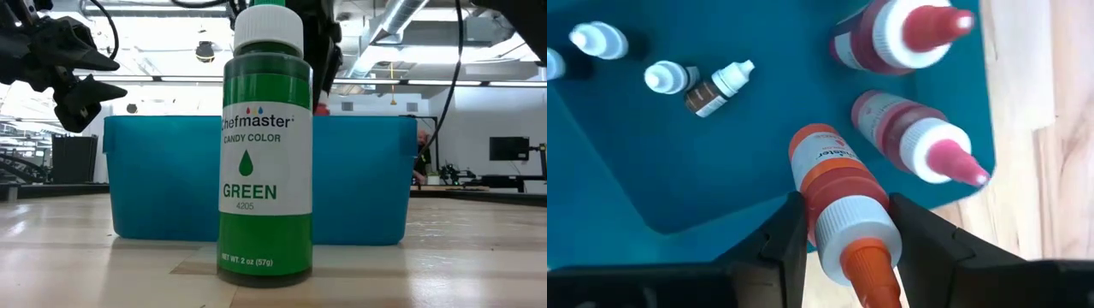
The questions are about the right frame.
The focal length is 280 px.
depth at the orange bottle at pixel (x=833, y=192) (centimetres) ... 9.2
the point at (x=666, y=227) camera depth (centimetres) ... 22.0
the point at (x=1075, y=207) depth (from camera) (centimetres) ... 27.2
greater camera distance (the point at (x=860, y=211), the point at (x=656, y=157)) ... point at (x=656, y=157)
